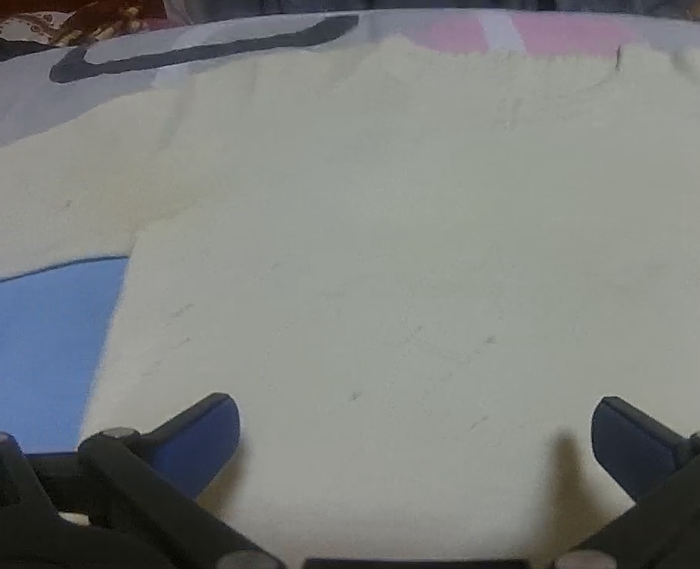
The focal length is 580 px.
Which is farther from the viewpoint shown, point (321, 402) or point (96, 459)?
point (321, 402)

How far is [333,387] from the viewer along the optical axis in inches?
7.65

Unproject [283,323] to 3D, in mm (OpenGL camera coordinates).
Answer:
(-25, -15, -215)

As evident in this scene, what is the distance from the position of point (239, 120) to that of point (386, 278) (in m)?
0.147

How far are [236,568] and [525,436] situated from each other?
0.428 ft

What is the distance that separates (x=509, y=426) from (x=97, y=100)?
333 mm

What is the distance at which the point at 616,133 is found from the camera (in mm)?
268

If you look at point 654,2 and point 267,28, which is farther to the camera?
point 654,2

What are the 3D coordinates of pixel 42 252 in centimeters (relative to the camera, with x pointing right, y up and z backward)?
(-15.5, 1.5, -25.9)

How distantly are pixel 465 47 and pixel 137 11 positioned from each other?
1097 mm

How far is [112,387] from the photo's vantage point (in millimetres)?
205

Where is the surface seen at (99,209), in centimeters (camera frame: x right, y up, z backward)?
(-12.9, 3.7, -27.4)

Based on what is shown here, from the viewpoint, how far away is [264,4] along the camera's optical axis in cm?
115.3

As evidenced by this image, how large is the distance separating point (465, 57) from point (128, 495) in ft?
1.067

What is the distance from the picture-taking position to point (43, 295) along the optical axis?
242 mm

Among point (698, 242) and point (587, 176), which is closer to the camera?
point (698, 242)

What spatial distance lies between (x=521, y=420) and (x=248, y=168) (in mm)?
179

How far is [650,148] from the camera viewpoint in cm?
25.7

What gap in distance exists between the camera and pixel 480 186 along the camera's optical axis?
9.90 inches

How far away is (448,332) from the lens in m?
0.203

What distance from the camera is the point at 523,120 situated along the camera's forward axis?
0.283 m

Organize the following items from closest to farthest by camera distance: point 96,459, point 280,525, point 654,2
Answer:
point 96,459
point 280,525
point 654,2

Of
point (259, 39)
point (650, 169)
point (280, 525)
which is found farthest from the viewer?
point (259, 39)
